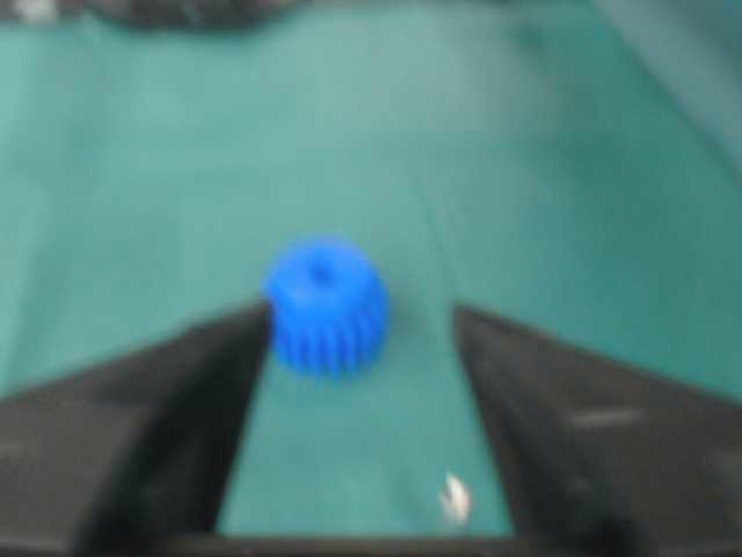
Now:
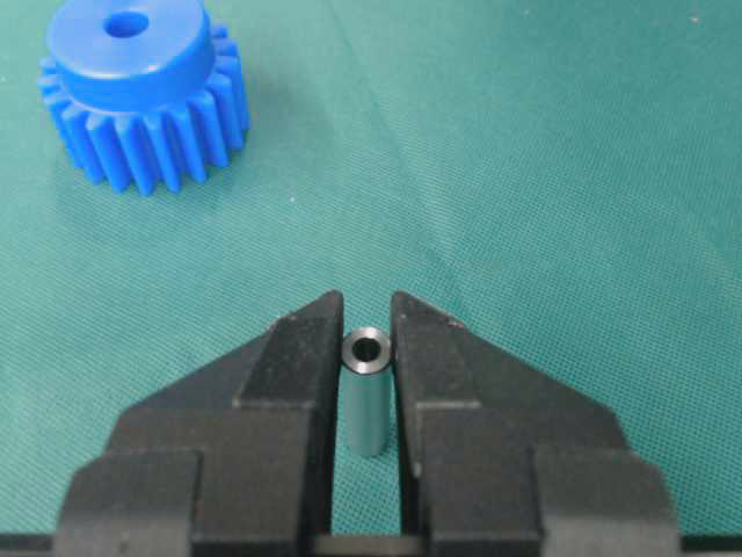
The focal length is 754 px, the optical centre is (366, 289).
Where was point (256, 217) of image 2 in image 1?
[386, 395]
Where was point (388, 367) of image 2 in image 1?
moved
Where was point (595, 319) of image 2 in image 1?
hidden
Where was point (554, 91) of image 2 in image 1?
[591, 327]
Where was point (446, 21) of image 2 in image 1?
[521, 268]
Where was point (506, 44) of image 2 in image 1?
[560, 289]
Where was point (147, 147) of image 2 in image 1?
[323, 343]
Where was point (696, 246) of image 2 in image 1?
hidden
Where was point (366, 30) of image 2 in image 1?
[465, 269]
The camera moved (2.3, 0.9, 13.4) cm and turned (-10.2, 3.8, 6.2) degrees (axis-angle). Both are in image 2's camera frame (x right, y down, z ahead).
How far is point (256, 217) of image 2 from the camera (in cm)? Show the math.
Same point in image 1: (386, 395)
Lens distortion: small
With the camera's turn undone = (386, 395) rotated by (10.2, -3.8, -6.2) degrees = (340, 260)
Disparity in x = 340 - 256 = 84 px
Pixels from centre = 340 - 366 = -26 px
Depth = (focal length * move right - pixels from centre * move ahead) / disparity = (754 * 2.3 - (-26) * 13.4) / 84 = (1734.2 - (-348.4)) / 84 = 2082.6 / 84 = 24.8 cm
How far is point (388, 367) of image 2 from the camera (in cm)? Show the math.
Same point in image 1: it moved, so can't triangulate
Estimated depth: about 14.9 cm
